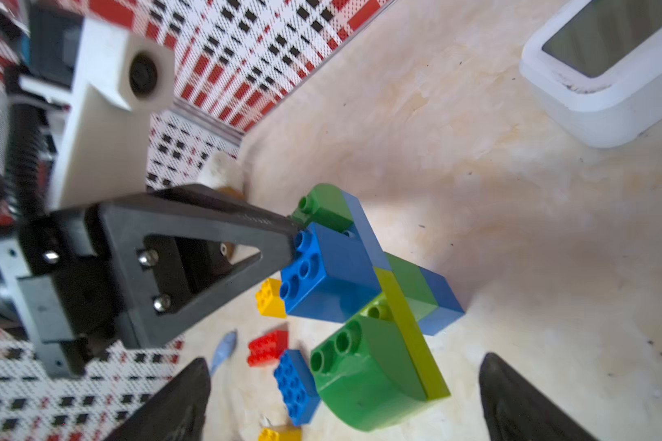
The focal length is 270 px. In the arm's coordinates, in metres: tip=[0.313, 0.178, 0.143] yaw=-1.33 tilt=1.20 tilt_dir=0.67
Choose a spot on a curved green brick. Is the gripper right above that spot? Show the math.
Curved green brick: at (367, 382)
Spot straight below the gripper: (363, 378)
Offset right in the picture ≈ 0.000 m
Offset up in the picture ≈ -0.001 m
Picture right, in the arm's axes = (cos(yaw), sin(yaw)) = (cos(-1.33), sin(-1.33)) = (0.238, -0.971)
Picture up, in the arm's axes = (-sin(yaw), cos(yaw)) = (0.971, 0.238)
Move = offset right × picture right + offset up × picture up = 0.000 × (0.238, -0.971) + (-0.001) × (0.971, 0.238) = (-0.001, 0.000) m
New position = tip + move = (0.313, 0.178) + (-0.001, 0.000) = (0.312, 0.178) m
Distance to move = √((-0.001)² + 0.000²) = 0.001 m
Lined up (within 0.02 m)? 0.001 < 0.02, so yes
